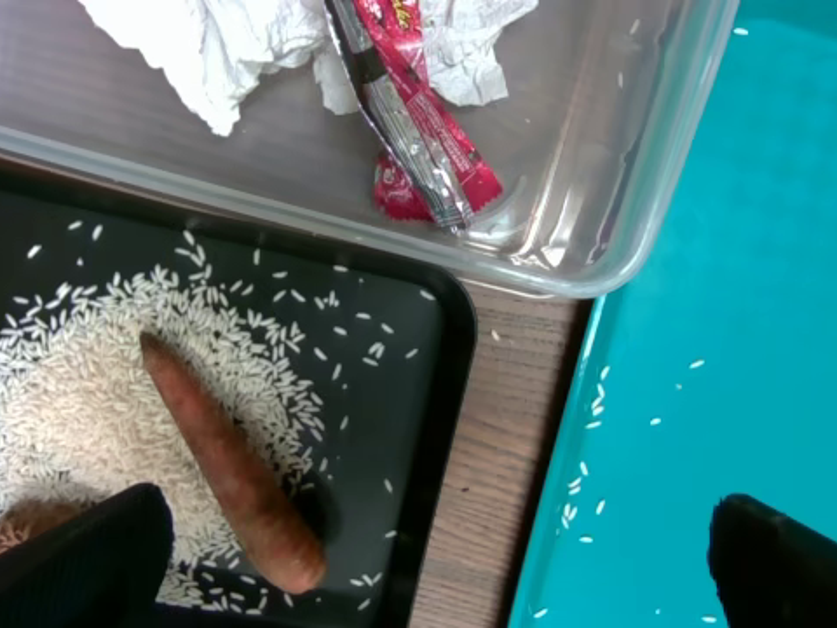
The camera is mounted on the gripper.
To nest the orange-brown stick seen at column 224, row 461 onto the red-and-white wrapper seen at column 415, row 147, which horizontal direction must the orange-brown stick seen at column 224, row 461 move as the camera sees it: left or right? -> right
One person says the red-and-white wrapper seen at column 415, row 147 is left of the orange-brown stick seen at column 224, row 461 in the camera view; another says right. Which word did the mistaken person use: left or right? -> left
